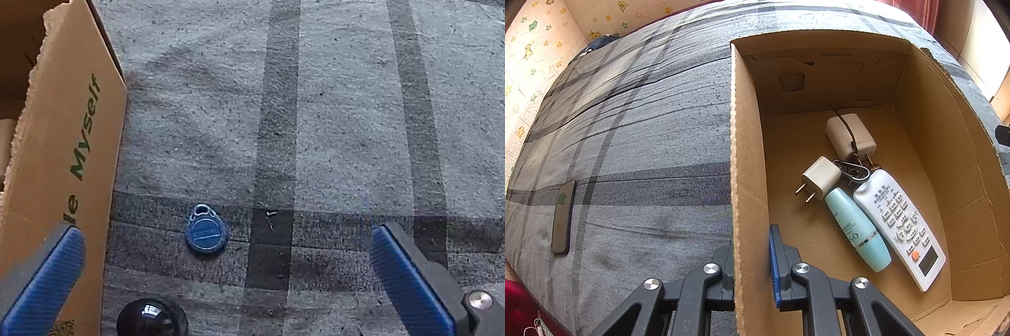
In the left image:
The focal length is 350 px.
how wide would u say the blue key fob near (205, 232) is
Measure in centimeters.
3.2 cm.

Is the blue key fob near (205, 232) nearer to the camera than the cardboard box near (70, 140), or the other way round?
The cardboard box.

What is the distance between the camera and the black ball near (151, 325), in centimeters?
17.0 cm.

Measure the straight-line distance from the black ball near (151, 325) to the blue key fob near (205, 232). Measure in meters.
0.073 m.

